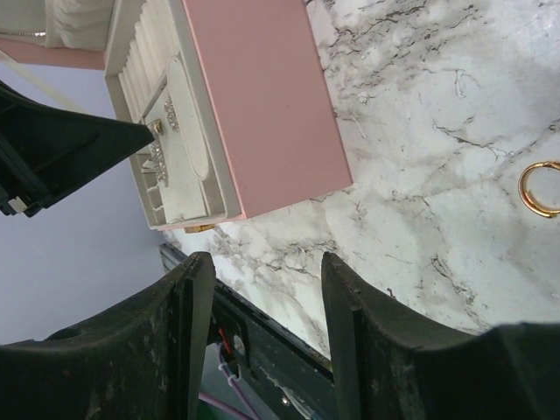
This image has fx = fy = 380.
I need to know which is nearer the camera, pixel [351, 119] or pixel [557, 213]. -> Pixel [557, 213]
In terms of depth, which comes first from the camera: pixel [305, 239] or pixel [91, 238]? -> Pixel [305, 239]
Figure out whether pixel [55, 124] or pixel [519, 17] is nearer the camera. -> Pixel [519, 17]
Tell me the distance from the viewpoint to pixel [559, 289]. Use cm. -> 15.3 centimetres
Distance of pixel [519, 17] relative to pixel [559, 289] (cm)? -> 10.7 centimetres
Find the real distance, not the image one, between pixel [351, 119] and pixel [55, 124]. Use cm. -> 19.1 centimetres
